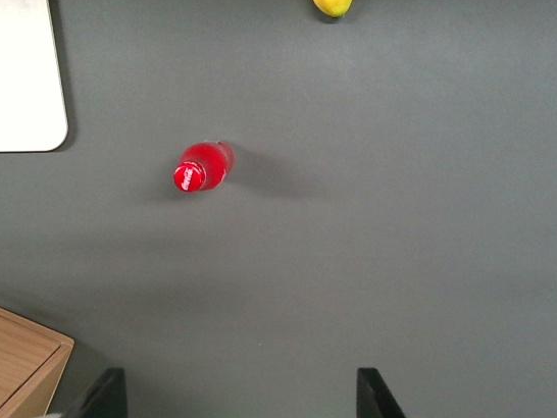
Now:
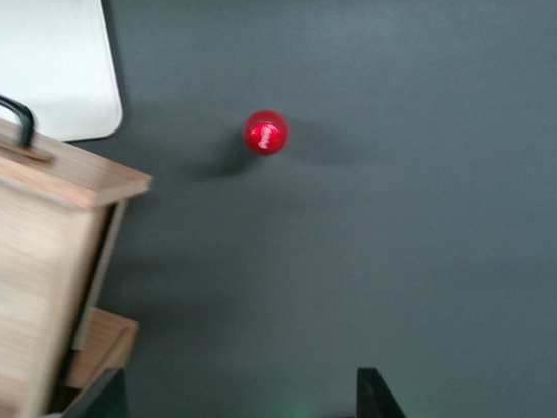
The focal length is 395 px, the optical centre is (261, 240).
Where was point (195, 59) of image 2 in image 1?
[146, 80]
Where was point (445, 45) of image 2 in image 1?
[404, 87]
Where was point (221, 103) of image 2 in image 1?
[171, 127]
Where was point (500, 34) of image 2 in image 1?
[460, 81]
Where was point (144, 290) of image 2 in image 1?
[82, 308]
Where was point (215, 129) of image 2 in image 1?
[163, 153]
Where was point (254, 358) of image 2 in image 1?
[192, 385]
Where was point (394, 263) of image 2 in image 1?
[340, 302]
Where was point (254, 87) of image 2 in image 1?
[205, 113]
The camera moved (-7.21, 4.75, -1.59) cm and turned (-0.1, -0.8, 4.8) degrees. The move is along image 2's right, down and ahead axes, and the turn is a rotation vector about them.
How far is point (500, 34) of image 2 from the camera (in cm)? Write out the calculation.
Match in image 1: (460, 81)
Lens distortion: small
With the camera's turn undone = (460, 81) rotated by (0.1, 0.8, -4.8) degrees = (453, 63)
Parallax in x = 453 - 500 = -47 px
Pixels from centre = 453 - 261 = 192 px
Depth = (focal length * move right - pixels from centre * move ahead) / parallax = (395 * (-7.21) - 192 * (-1.59)) / (-47) = (-2847.95 - (-305.28)) / (-47) = -2542.67 / (-47) = 54.1 cm
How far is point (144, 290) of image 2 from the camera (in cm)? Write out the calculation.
Match in image 1: (82, 308)
Lens distortion: small
With the camera's turn undone = (82, 308) rotated by (0.1, 0.8, -4.8) degrees = (95, 321)
Parallax in x = 95 - 144 = -49 px
Pixels from centre = 95 - 261 = -166 px
Depth = (focal length * move right - pixels from centre * move ahead) / parallax = (395 * (-7.21) - (-166) * (-1.59)) / (-49) = (-2847.95 - 263.94) / (-49) = -3111.89 / (-49) = 63.5 cm
